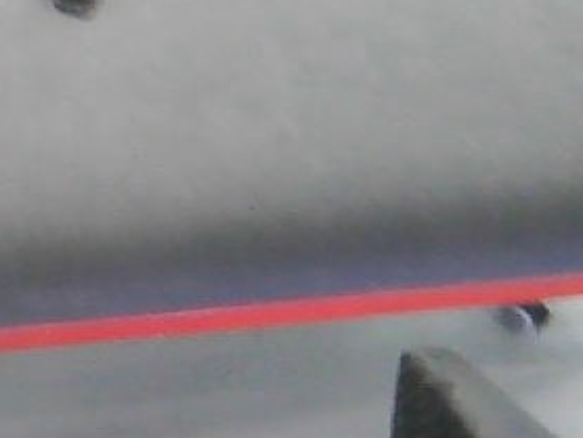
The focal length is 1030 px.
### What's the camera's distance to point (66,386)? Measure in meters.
Approximately 1.479 m

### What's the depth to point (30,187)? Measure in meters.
Approximately 0.544 m

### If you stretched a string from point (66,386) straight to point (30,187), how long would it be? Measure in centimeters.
Approximately 98.8 cm

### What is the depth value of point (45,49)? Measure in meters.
Approximately 0.649 m

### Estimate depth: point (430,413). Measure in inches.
Approximately 4.3 in

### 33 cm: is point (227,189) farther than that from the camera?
Yes

